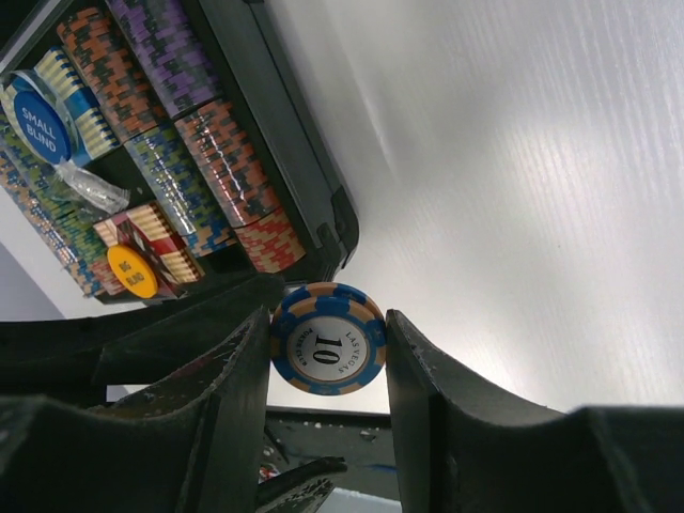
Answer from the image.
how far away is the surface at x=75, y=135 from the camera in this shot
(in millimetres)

280 mm

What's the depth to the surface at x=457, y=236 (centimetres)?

25.7 cm

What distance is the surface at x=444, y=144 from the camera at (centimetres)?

23.0 cm

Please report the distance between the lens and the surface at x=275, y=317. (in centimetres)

13.5 cm

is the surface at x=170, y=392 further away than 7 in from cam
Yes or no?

No

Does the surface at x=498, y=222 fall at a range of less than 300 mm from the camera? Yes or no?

Yes

